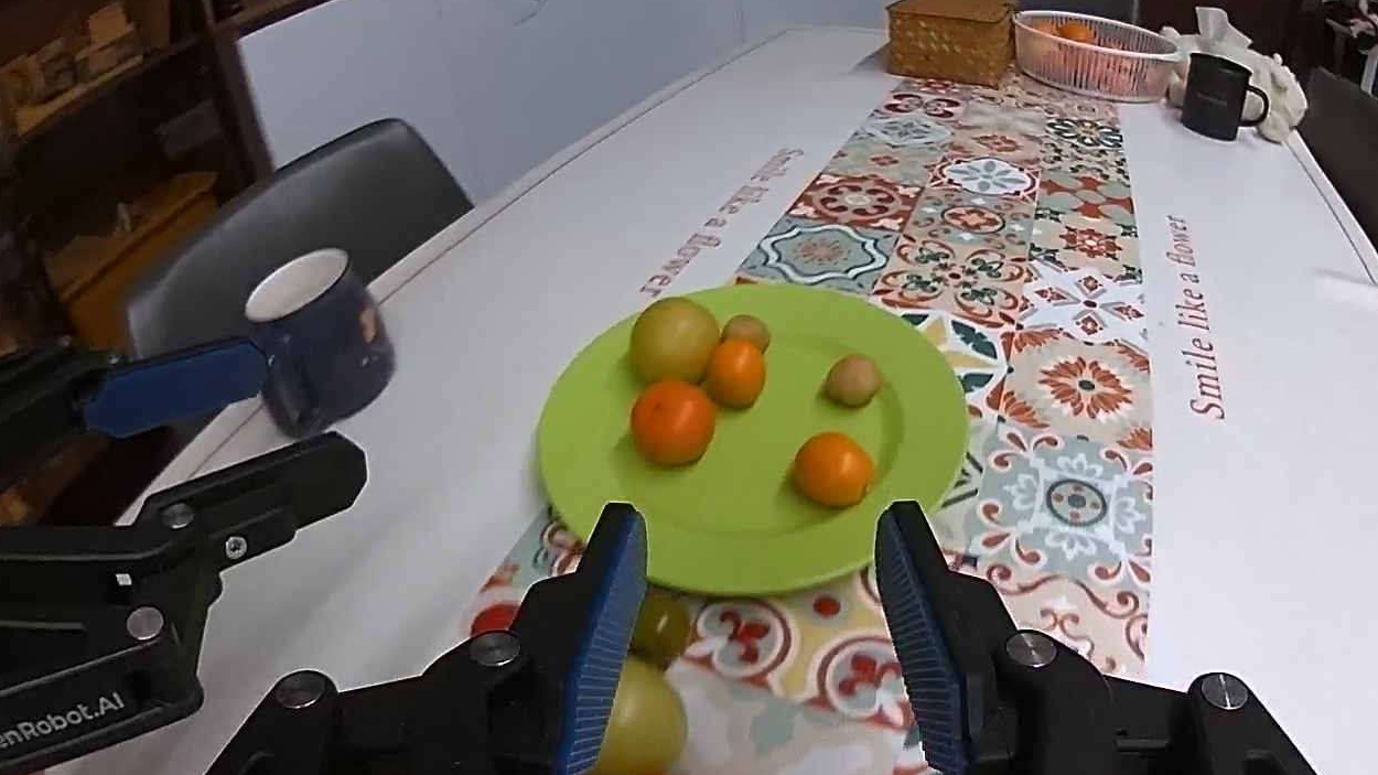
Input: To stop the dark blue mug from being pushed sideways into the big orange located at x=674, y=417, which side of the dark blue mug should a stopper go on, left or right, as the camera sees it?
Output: right
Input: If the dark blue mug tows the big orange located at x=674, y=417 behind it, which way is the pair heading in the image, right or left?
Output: left
